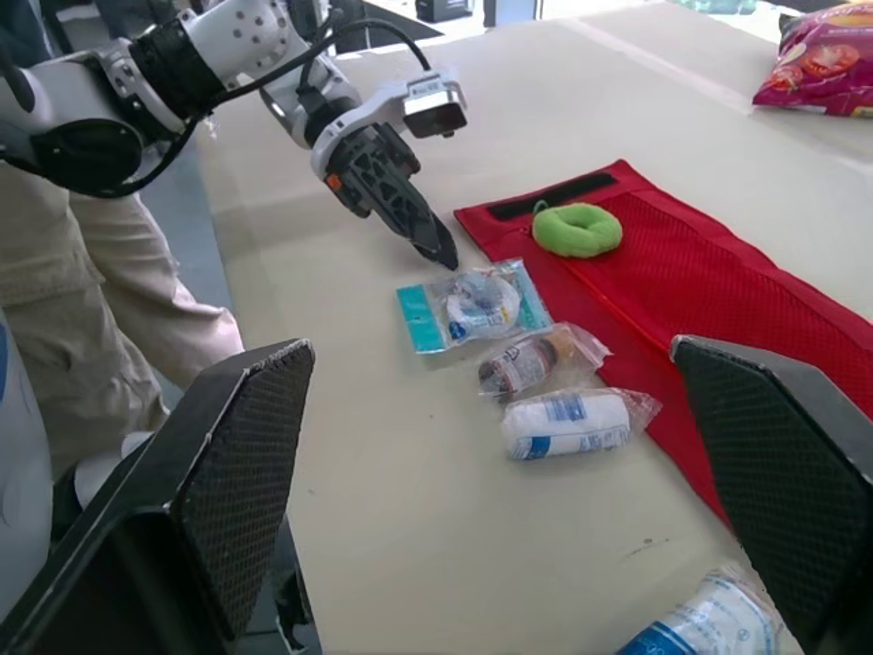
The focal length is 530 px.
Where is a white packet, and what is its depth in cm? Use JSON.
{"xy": [565, 422], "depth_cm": 28.2}
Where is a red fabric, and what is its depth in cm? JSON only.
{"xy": [679, 276], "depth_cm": 37.5}
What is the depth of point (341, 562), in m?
0.257
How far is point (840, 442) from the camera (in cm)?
6.2
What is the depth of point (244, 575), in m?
0.069
